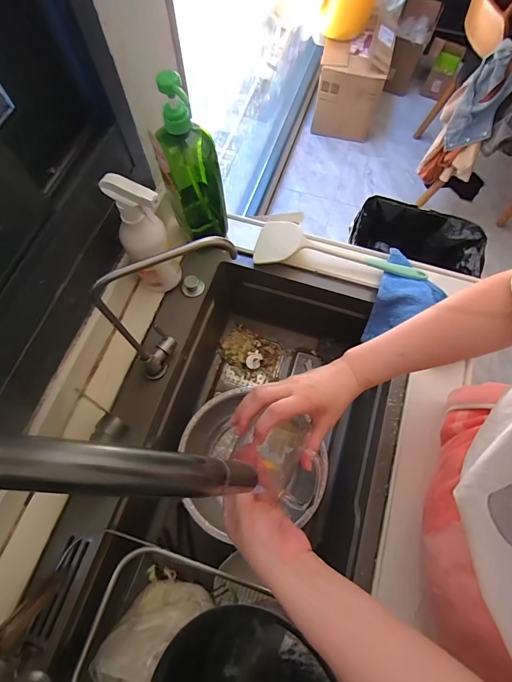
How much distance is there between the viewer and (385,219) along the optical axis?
84.7 centimetres

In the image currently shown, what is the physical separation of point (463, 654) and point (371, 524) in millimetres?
178

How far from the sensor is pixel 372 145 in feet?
5.832

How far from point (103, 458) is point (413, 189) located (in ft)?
6.317

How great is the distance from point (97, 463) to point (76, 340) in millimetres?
405

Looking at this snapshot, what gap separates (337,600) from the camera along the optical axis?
315 mm

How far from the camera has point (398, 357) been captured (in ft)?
1.385

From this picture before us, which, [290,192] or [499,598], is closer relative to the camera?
[499,598]

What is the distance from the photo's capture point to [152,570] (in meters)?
0.543

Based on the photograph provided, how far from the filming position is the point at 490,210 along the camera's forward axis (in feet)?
5.653

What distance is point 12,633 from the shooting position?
0.421 m

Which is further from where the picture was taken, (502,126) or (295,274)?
(502,126)

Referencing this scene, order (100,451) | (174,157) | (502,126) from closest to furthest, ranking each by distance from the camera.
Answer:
(100,451), (174,157), (502,126)

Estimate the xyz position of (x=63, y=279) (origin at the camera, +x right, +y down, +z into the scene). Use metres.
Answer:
(-0.287, -0.091, 0.529)

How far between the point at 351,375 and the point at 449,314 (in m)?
0.128

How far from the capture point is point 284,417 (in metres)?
0.390

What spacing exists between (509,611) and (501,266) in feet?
5.822

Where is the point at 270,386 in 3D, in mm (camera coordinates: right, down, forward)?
(17, 54, 420)

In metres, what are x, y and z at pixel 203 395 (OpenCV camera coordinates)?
(-0.115, 0.121, 0.787)

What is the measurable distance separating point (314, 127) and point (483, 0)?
0.813m

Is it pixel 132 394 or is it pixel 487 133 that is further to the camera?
pixel 487 133

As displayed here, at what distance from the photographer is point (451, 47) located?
1873mm

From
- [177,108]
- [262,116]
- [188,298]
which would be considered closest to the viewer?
[177,108]
